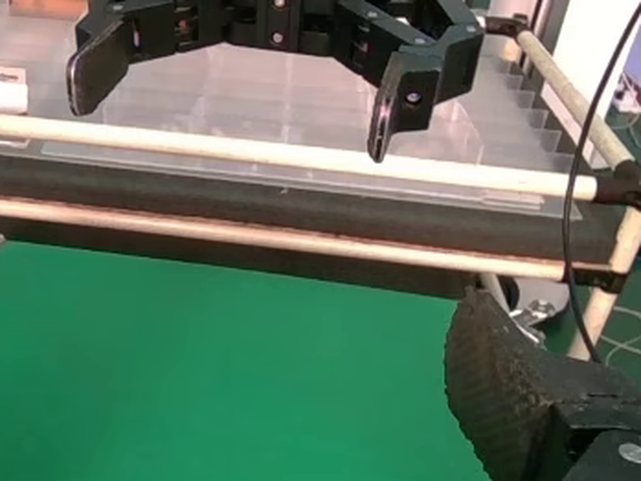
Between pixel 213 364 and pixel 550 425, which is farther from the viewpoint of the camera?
pixel 213 364

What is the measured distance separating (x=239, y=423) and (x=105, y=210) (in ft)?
1.64

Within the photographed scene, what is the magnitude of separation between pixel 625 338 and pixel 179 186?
5.172 ft

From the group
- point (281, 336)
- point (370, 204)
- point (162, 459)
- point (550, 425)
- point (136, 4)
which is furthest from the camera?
point (370, 204)

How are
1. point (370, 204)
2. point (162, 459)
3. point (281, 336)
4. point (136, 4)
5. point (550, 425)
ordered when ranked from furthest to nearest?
1. point (370, 204)
2. point (281, 336)
3. point (162, 459)
4. point (136, 4)
5. point (550, 425)

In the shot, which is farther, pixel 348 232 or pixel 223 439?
pixel 348 232

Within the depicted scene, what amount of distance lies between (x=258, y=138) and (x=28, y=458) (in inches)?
24.11

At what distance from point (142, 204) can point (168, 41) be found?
0.75 m

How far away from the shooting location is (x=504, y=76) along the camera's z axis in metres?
1.45

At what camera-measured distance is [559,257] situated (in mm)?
1048

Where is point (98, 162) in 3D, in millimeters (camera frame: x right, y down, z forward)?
(-298, -106, 1045)

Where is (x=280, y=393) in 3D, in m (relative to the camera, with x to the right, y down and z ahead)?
(-0.035, 0.128, 0.671)

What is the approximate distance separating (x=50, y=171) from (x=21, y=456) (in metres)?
0.55

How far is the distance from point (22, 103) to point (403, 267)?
1.806 feet

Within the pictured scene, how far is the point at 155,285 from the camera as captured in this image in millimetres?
765

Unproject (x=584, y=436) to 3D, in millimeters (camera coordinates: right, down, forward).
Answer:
(37, 28, 124)

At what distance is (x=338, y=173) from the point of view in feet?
3.55

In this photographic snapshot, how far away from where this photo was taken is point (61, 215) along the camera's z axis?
3.413ft

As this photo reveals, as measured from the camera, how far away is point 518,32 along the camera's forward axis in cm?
157.5

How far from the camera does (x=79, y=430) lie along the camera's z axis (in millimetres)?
588

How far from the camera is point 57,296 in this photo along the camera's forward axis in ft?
2.37

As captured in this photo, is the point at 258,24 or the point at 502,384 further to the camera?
the point at 258,24

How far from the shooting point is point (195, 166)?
106.6 cm
